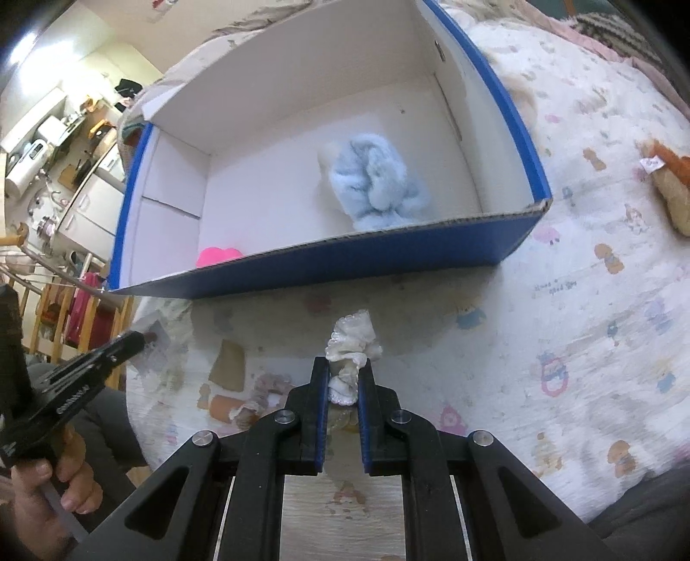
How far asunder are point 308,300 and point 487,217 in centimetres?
16.6

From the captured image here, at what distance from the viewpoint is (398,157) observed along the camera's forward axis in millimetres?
159

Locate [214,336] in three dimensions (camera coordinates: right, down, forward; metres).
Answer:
(-0.132, 0.038, 0.249)

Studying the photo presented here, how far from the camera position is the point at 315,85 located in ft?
0.725

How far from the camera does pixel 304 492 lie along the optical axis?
0.504 feet

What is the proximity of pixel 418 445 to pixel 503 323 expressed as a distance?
0.122 metres

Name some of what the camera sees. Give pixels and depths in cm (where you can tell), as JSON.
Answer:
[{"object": "cream ruffled scrunchie", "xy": [352, 342], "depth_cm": 12.2}, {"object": "light blue fluffy scrunchie", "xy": [375, 185], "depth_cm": 16.0}, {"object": "blue cardboard box", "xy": [345, 263]}]

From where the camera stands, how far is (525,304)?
146 millimetres

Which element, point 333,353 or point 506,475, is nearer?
point 506,475

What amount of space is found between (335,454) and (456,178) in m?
0.229

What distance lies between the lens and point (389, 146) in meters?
0.156

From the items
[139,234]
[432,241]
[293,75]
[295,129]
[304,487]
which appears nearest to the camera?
[432,241]

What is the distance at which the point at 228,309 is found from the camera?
253 mm

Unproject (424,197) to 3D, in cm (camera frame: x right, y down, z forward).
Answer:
(5.6, -7.1, 16.9)

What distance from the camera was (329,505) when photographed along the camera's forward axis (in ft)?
0.471

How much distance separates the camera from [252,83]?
204 mm

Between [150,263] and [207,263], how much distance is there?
8.2 cm

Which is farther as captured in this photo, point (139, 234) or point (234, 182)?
point (234, 182)
